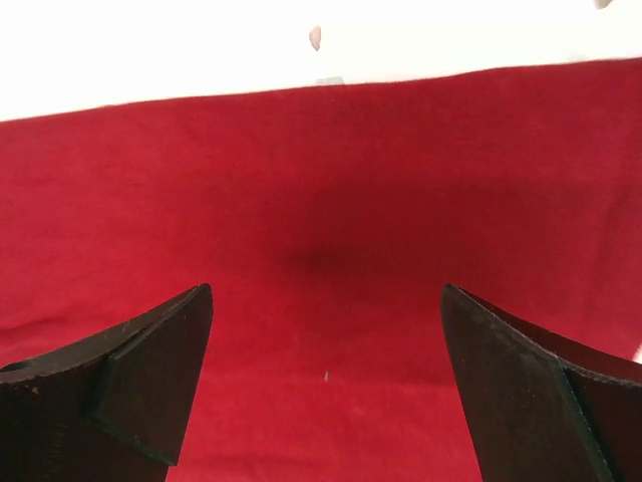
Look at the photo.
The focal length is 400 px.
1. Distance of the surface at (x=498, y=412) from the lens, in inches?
3.9 in
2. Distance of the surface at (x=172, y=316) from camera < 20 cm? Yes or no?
Yes
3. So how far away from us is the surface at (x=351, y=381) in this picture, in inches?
7.7 in
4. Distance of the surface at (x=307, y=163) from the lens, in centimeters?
15.2 cm
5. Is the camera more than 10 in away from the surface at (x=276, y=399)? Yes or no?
No
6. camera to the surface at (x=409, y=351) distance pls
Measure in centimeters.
18.2 cm
